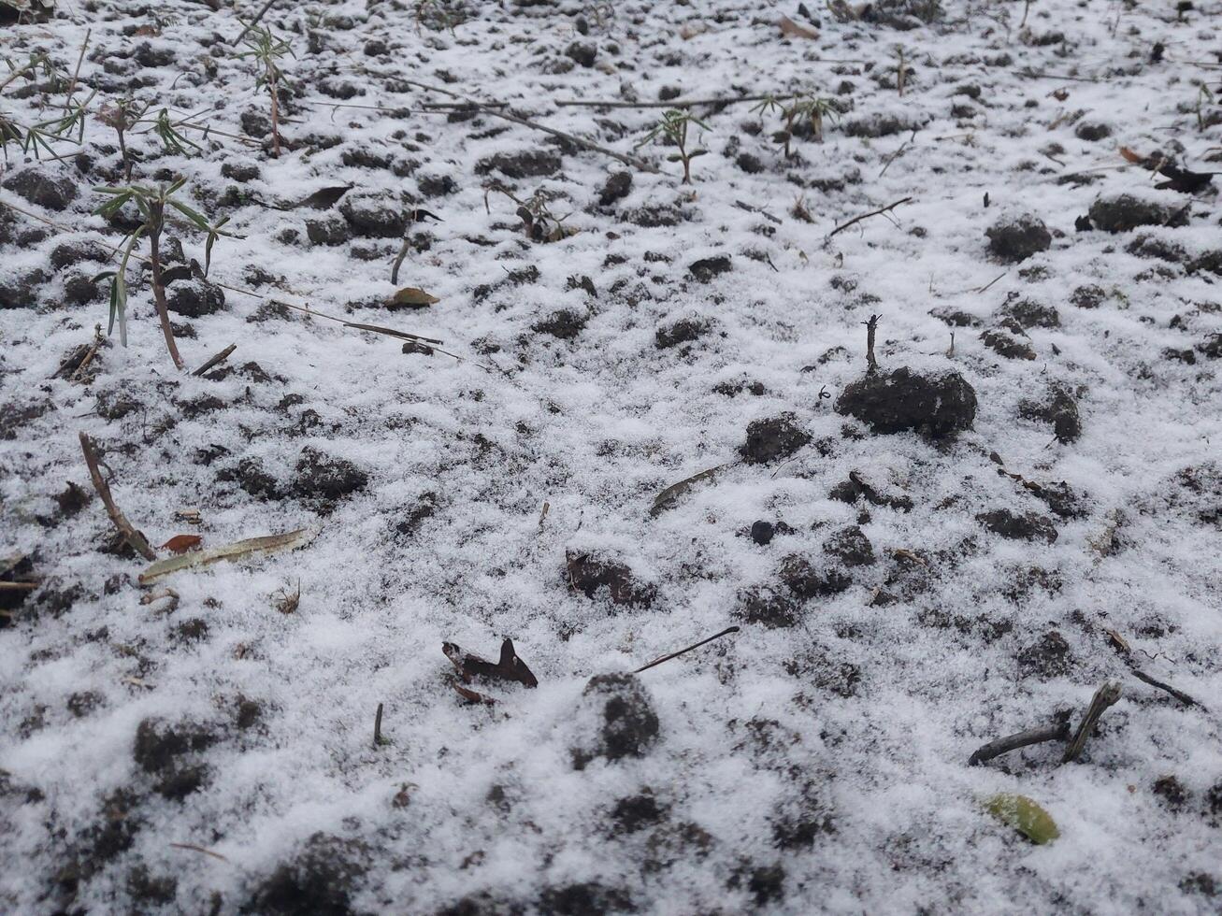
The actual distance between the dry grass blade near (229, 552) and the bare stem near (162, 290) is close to 18.2 centimetres.
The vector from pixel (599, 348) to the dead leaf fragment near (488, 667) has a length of 28.2 centimetres.
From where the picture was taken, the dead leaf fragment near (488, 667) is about 40.6 centimetres away.
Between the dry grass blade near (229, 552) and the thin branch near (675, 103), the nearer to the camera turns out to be the dry grass blade.
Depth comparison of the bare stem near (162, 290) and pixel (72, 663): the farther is the bare stem near (162, 290).
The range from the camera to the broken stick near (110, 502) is 42.4 centimetres.
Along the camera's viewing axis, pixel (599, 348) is 61.8 centimetres out.
